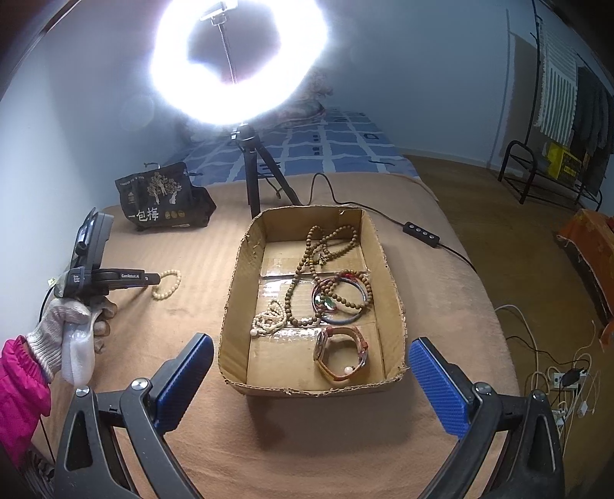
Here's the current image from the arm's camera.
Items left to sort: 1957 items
Prompt: When you look at this photo, can you tell me which of the two, the spot at pixel (402, 354) or the cardboard tray seen at (238, 268), is positioned farther away from the camera that took it? Reply in plain English.
Response: Comparing the spot at pixel (402, 354) with the cardboard tray seen at (238, 268), the object at greater depth is the cardboard tray seen at (238, 268).

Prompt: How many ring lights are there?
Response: Just one

Prompt: Give me the depth of the watch seen at (342, 353). Reply in plain English.
Response: The watch seen at (342, 353) lies at roughly 25.3 cm from the camera.

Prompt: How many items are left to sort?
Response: There are 1957 items left to sort.

Prompt: Is the spot at pixel (301, 313) nearer the camera than the switch seen at (420, 230), or is it the reverse? Reply in plain English.
Response: In this photo, of the spot at pixel (301, 313) and the switch seen at (420, 230), the one closer to the camera is the spot at pixel (301, 313).

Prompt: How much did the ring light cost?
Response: I can't tell the ring light's price from the photo.

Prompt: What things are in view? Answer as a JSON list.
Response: ["ring light", "tripod", "cardboard box", "beaded jewelry", "watch", "black bag", "bed", "hand-held gripper", "gloved hand", "clothes rack", "cables"]

